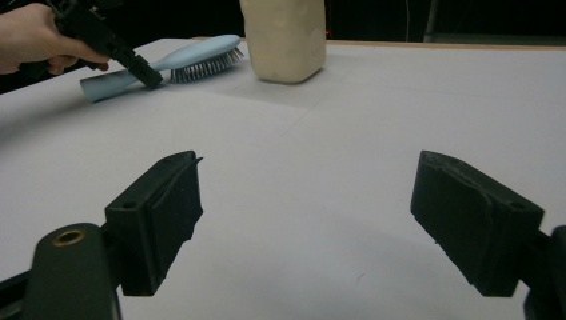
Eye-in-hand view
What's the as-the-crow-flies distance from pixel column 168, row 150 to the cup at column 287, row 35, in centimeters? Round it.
I'd say 18 cm.
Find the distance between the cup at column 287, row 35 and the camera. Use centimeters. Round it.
The camera is 32 cm from the cup at column 287, row 35.
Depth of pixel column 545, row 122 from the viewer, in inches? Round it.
Looks like 9 in.
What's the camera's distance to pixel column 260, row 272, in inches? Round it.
Roughly 6 in.
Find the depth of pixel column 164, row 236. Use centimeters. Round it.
Estimated at 7 cm.
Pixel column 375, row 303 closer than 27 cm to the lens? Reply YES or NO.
YES.
